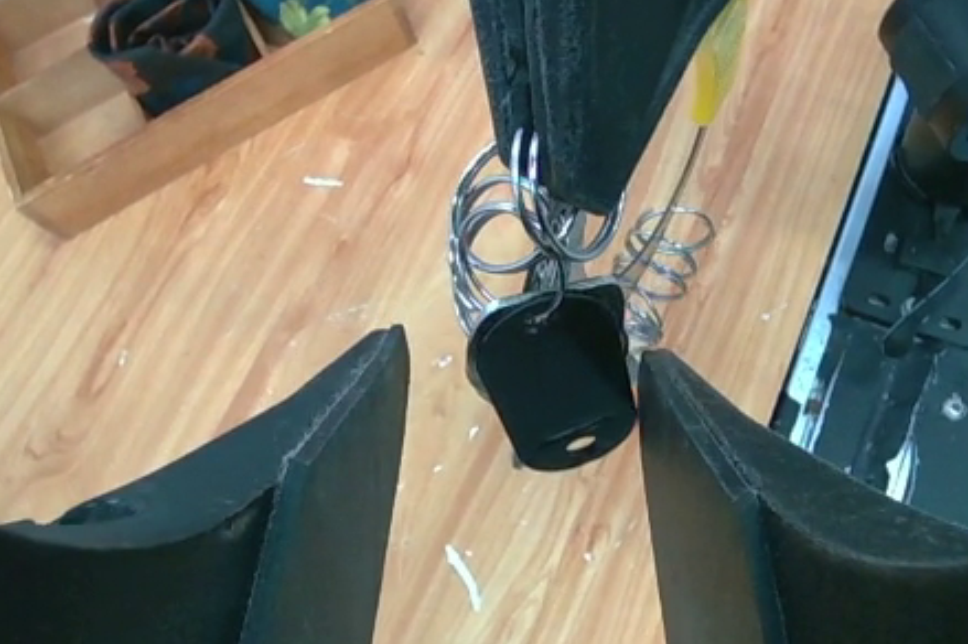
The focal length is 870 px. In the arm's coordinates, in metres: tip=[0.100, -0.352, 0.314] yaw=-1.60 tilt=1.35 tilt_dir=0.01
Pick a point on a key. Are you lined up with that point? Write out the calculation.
Key: pixel (547, 367)
Where the gripper would land if it went straight down: (516, 362)
Offset right in the image ≈ 0.008 m
Offset up in the image ≈ -0.010 m
Image right, in the arm's axes = (cos(yaw), sin(yaw)) = (cos(-1.60), sin(-1.60)) = (-0.029, -1.000)
Image up, in the arm's axes = (-sin(yaw), cos(yaw)) = (1.000, -0.029)
Move = offset right × image right + offset up × image up = 0.008 × (-0.029, -1.000) + (-0.010) × (1.000, -0.029) = (-0.010, -0.008) m
New position = tip + move = (0.100, -0.352) + (-0.010, -0.008) = (0.090, -0.360) m
Length of the move = √((-0.010)² + (-0.008)²) = 0.013 m
Lined up (within 0.02 m)? 0.013 < 0.02, so yes
